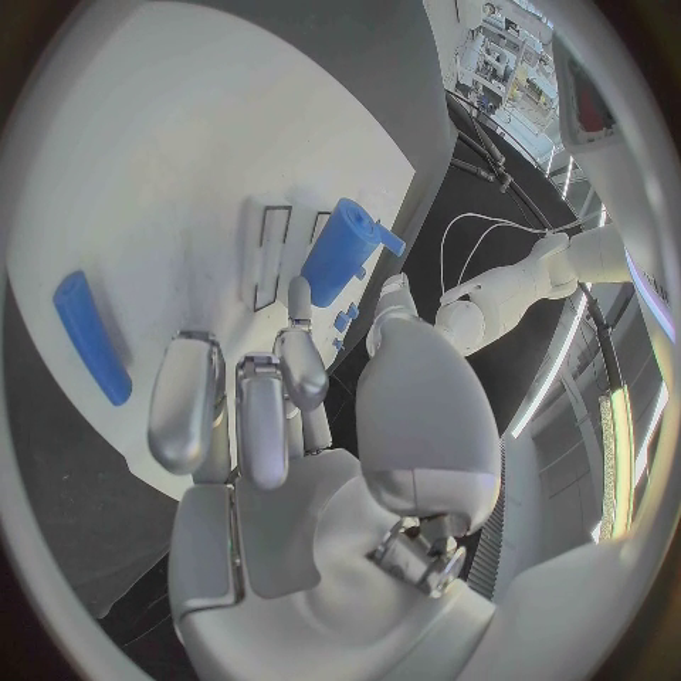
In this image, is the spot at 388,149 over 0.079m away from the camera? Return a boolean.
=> true
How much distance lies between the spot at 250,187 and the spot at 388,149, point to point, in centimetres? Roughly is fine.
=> about 16cm
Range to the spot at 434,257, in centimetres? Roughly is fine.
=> about 61cm
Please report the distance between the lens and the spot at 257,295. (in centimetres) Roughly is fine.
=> about 11cm
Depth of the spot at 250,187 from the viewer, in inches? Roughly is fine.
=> about 3in
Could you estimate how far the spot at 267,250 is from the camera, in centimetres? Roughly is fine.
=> about 10cm
